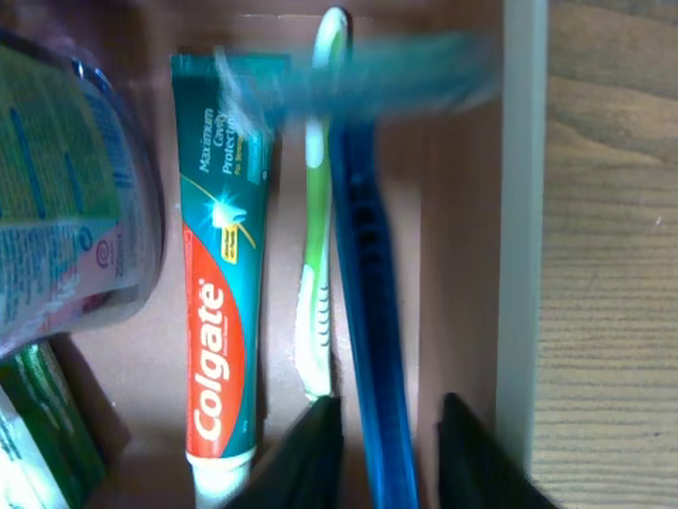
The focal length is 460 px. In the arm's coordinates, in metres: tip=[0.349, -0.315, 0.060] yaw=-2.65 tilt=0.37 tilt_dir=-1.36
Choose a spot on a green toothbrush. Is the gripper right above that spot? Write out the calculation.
Green toothbrush: pixel (332, 41)
Going straight down, the gripper lands at: (355, 339)
Offset right in the image: about -0.008 m
Offset up in the image: about 0.096 m
Image right, in the arm's axes = (cos(yaw), sin(yaw)) = (cos(-2.65), sin(-2.65)) = (-0.882, -0.472)
Image up, in the arm's axes = (-sin(yaw), cos(yaw)) = (0.472, -0.882)
Move = offset right * image right + offset up * image up = -0.008 * (-0.882, -0.472) + 0.096 * (0.472, -0.882) = (0.052, -0.081) m
New position = tip + move = (0.349, -0.315) + (0.052, -0.081) = (0.401, -0.396) m
Length of the move = sqrt(0.052^2 + (-0.081)^2) = 0.096 m
Lined up (within 0.02 m)? 0.096 >= 0.02, so no
